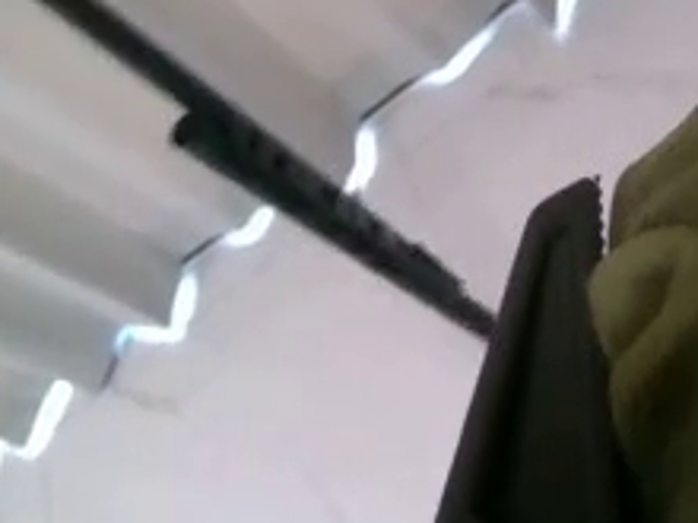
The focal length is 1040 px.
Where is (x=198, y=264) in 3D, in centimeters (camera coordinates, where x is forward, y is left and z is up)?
(178.3, 23.8, -0.6)

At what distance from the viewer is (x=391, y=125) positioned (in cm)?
165.5

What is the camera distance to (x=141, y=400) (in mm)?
1735

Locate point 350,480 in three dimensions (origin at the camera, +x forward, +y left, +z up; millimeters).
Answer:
(1415, -10, -295)

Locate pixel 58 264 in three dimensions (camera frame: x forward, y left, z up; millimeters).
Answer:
(1629, 418, -5)

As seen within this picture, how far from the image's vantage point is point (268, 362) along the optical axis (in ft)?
5.25

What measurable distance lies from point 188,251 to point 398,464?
0.59 meters

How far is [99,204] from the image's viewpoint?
1658 millimetres

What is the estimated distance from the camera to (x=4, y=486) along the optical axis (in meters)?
1.84

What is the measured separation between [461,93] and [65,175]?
598 mm

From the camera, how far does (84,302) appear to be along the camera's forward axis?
1705mm

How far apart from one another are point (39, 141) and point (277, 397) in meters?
0.49

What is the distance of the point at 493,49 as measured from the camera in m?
1.59

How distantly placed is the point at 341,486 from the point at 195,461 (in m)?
0.29

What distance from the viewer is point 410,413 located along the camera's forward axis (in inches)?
55.01

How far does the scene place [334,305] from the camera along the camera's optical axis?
156.8cm
